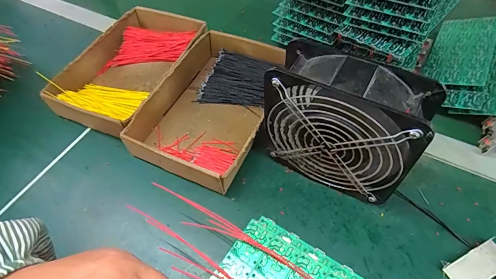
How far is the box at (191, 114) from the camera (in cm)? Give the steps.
Edges: (234, 35), (173, 173)
True size ≈ 20.8 cm
Size in pixels = √((234 − 173)² + (173 − 35)²) = 151 px
Focal length ≈ 310 px
Distance from the camera = focal length × true size / size in pixels = 310 × 20.8 / 151 = 42.7 cm
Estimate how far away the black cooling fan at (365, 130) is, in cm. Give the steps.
Edges: (264, 82), (433, 136)
True size ≈ 18.9 cm
Size in pixels = √((433 − 264)² + (136 − 82)²) = 177 px
Distance from the camera = focal length × true size / size in pixels = 310 × 18.9 / 177 = 33.1 cm
